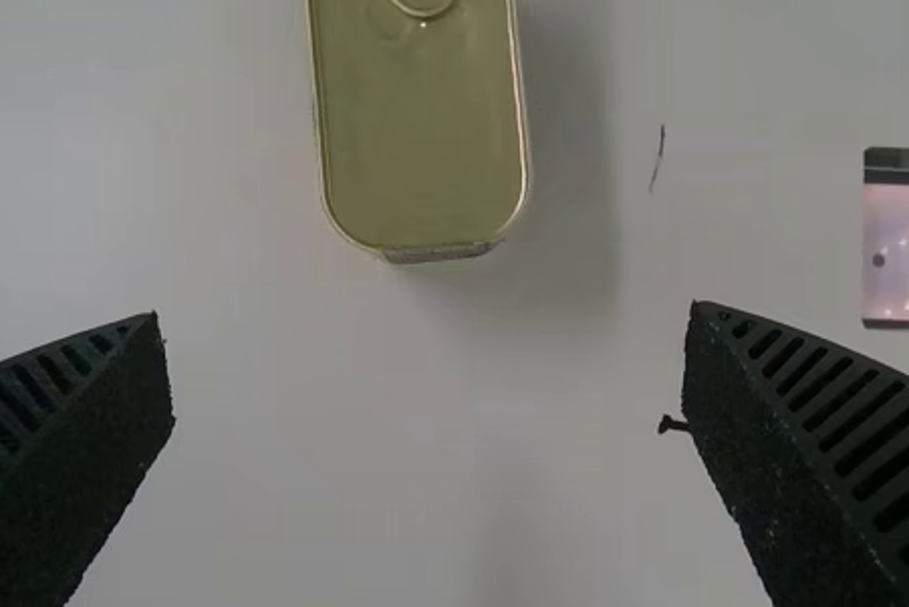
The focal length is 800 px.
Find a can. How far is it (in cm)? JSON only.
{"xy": [414, 25], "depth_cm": 21.9}
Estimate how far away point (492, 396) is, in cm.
26.6
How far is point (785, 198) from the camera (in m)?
0.27
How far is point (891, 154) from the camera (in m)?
0.27
